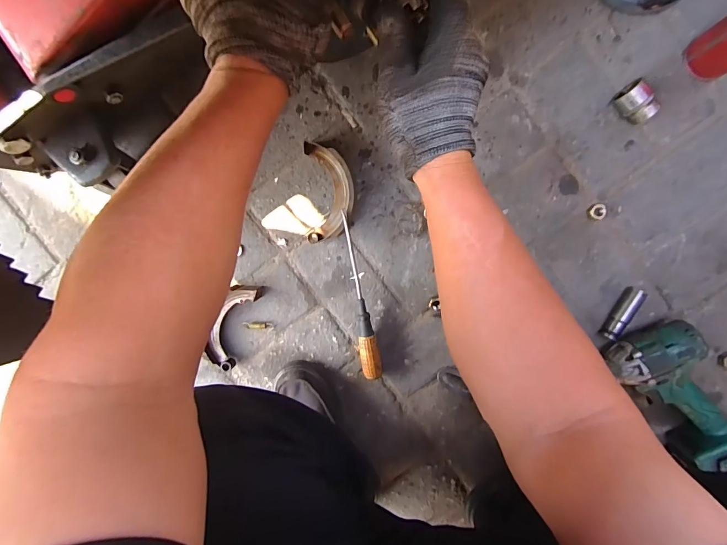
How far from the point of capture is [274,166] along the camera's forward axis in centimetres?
56.1

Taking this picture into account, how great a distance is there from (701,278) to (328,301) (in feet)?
1.73

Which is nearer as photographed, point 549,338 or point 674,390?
point 549,338

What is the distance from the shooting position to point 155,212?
213mm

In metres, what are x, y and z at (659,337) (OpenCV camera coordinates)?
(0.393, 0.087, 0.504)

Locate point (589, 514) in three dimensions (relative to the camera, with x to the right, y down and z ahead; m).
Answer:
(0.127, 0.135, 0.212)

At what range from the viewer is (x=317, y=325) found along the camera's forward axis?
590 millimetres

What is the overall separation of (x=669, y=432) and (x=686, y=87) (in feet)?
1.58

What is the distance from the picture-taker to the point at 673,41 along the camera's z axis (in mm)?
494

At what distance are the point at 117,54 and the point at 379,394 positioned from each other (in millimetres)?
559

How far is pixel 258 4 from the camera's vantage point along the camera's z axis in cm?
22.0

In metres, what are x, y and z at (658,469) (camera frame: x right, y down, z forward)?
(0.171, 0.114, 0.219)

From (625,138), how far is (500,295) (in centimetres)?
40.3

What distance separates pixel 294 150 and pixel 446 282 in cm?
35.5

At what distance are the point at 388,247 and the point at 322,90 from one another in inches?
9.59

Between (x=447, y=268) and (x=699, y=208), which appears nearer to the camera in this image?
(x=447, y=268)

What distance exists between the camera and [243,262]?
58.8 centimetres

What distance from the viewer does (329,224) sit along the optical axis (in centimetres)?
55.1

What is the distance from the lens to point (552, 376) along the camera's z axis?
261 millimetres

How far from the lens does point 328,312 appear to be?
1.924 ft
